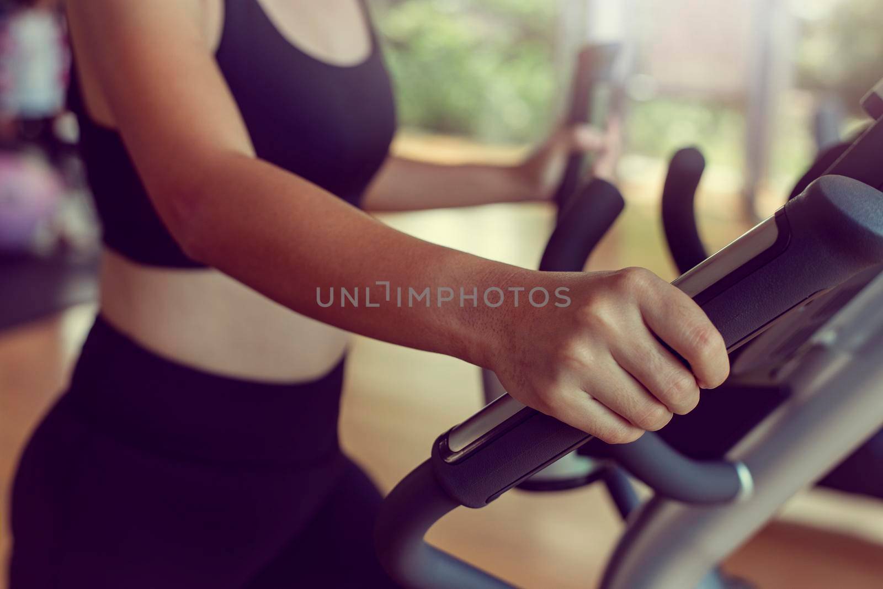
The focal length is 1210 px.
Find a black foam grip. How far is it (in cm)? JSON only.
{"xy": [682, 208], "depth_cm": 107.1}
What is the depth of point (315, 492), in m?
1.31
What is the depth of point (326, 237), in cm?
88.4
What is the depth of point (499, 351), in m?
0.81
